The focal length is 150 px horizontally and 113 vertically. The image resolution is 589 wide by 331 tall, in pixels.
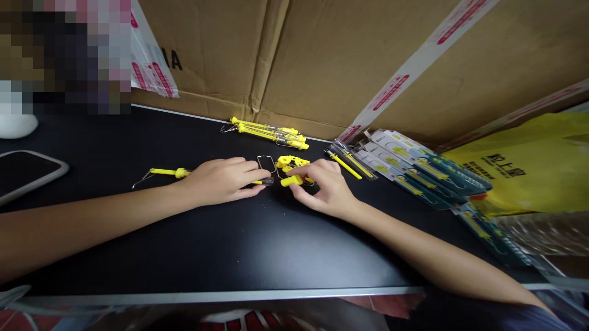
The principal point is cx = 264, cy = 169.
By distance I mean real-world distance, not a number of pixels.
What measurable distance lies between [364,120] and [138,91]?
0.505 m

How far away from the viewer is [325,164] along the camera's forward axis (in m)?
0.231

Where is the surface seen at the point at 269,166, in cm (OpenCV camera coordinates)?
(1.0, -0.8, 29.9)

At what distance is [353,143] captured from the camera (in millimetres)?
425

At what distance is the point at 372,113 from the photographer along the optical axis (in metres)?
0.340

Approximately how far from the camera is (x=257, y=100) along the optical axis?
318 mm

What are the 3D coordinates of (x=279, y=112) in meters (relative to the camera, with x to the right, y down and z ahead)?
(0.035, -0.173, 0.350)

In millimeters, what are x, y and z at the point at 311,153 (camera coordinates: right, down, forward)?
(115, -49, 364)

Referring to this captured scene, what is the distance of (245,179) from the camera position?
20.3 cm

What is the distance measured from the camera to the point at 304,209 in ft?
0.823

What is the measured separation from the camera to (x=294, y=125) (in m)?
0.379

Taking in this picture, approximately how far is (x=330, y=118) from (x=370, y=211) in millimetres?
276

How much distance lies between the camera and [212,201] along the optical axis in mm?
202

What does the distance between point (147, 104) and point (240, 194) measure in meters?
0.340

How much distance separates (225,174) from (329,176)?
139mm

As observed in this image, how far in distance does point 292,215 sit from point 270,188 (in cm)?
7.3

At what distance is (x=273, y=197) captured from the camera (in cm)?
25.0
